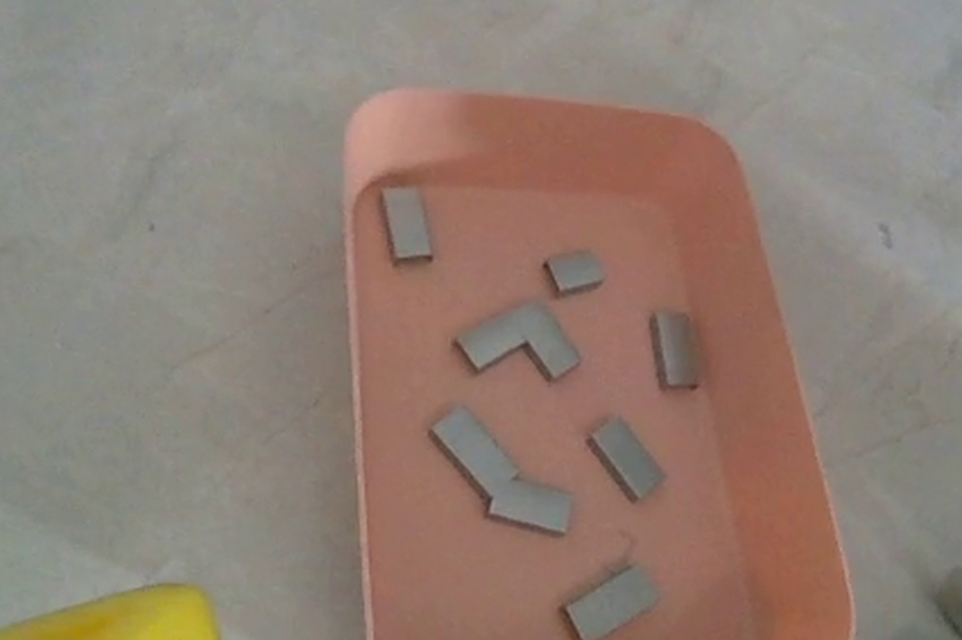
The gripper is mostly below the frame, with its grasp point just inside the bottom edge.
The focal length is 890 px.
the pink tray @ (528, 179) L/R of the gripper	left
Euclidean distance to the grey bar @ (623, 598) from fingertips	176 mm
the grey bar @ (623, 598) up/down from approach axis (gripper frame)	down 121 mm
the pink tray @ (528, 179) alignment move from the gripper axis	left 26 mm; down 28 mm
